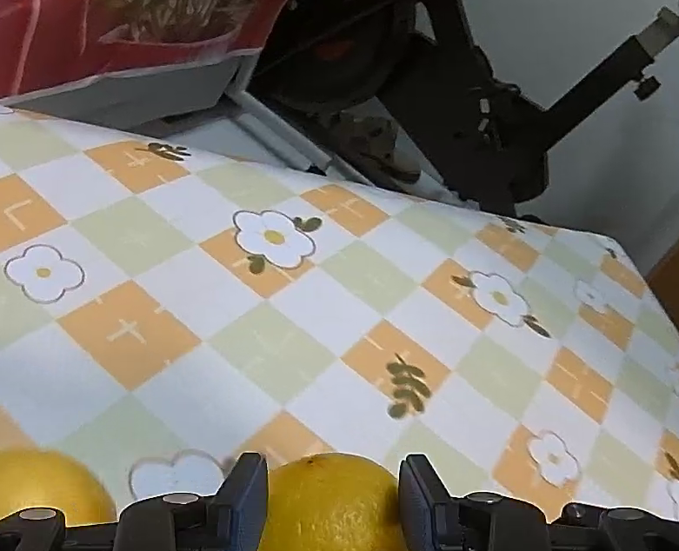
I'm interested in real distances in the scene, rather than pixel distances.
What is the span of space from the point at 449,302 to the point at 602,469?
6.23 inches

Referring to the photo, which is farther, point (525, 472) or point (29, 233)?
point (525, 472)

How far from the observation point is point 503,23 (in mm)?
1392

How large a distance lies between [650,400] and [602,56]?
1.063 metres

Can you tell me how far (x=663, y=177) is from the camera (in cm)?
133.5

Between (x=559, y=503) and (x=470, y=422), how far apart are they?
0.243 ft

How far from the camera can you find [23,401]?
0.868 feet

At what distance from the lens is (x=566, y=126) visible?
1163mm

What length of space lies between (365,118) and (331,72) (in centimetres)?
13.9

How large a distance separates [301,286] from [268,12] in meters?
1.006

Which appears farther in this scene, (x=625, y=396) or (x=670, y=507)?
(x=625, y=396)

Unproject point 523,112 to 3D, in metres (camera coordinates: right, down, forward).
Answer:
(0.355, -0.318, 1.199)

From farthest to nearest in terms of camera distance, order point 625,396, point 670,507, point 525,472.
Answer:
point 625,396 → point 670,507 → point 525,472

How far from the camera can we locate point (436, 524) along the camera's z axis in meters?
0.108

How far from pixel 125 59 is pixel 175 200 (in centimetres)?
72.9

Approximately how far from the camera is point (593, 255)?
24.67 inches

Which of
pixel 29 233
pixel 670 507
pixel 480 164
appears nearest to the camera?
pixel 29 233

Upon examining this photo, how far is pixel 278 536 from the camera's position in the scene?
0.507 ft

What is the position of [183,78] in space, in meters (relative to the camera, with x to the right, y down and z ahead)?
(-0.297, -0.382, 1.192)

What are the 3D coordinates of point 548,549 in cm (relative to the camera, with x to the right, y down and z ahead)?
(3.0, 3.9, 8.4)

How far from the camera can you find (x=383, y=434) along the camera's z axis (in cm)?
34.2

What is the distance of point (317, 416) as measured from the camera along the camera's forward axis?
33.2 centimetres
